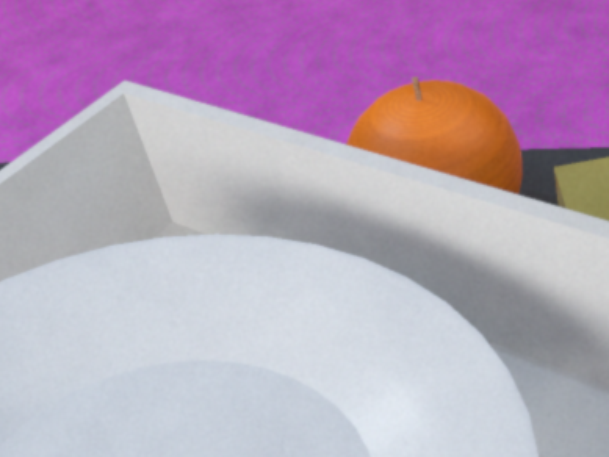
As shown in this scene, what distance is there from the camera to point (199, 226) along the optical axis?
52.8cm

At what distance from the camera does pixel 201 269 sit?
1.320ft

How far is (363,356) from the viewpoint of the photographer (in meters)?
0.371

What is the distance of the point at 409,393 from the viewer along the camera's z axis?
1.166 feet

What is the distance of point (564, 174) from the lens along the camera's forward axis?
0.442m

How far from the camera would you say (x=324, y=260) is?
1.298ft

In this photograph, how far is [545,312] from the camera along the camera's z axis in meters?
0.402

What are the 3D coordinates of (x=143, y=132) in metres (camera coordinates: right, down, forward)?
(-0.070, -0.042, 0.508)

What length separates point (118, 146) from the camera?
0.504 metres

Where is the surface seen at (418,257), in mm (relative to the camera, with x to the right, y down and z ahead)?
(43, 11, 432)

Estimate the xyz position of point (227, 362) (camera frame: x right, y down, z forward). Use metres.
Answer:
(-0.025, 0.044, 0.383)

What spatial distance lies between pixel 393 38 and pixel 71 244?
148.6 cm

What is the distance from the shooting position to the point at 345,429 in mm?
355
